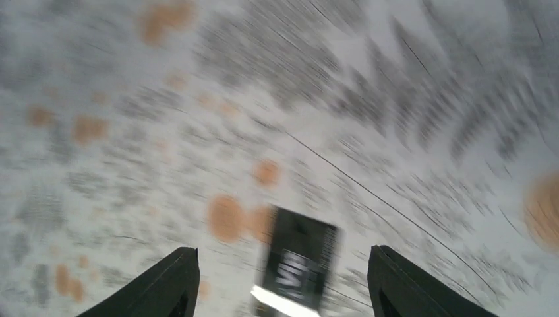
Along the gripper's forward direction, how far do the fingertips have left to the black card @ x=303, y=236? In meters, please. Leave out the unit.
0.087
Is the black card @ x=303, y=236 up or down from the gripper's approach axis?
down
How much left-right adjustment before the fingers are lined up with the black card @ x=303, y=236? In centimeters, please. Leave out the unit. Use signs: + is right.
1.2
